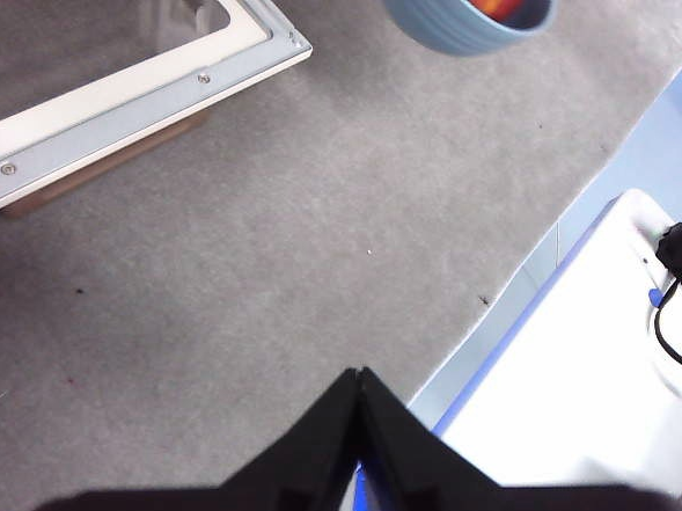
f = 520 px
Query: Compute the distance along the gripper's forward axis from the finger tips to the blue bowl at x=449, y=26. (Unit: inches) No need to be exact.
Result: Estimated 9in.
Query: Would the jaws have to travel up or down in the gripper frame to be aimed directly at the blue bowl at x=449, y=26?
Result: To aim directly at the blue bowl at x=449, y=26, the end effector must shift, in its own frame, up.
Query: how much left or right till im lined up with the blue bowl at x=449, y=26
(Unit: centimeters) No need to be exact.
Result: For the blue bowl at x=449, y=26: 5cm to the right.
